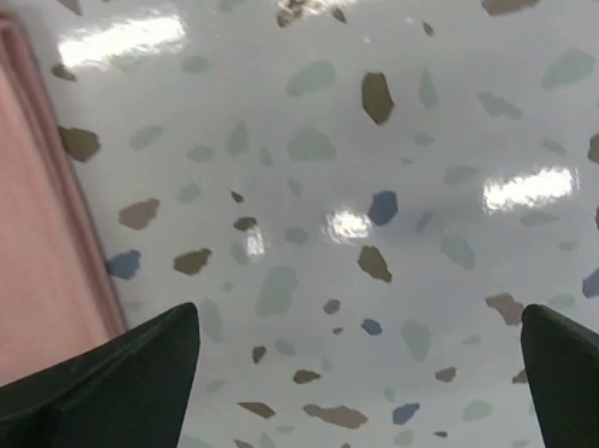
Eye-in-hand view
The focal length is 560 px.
In this image, the depth of point (x=522, y=199) is roughly 226mm.
The z-distance from the camera to point (x=595, y=161) is 217mm.
Between point (x=91, y=381) and point (x=70, y=9), the one closer to the camera is point (x=91, y=381).
The scene depth at point (x=34, y=296) is 259mm.
The camera sees point (x=495, y=302) at a depth of 241mm.
Point (x=394, y=187) has a depth from the camera of 234mm.
Point (x=595, y=161) and point (x=394, y=187) are 83mm apart.
